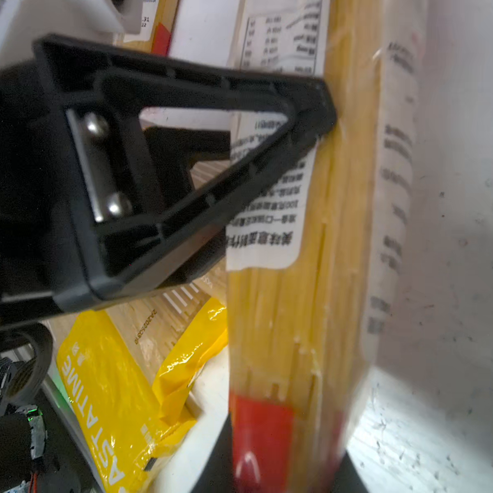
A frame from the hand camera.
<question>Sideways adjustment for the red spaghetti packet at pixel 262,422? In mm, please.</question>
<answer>Left by 3 millimeters</answer>
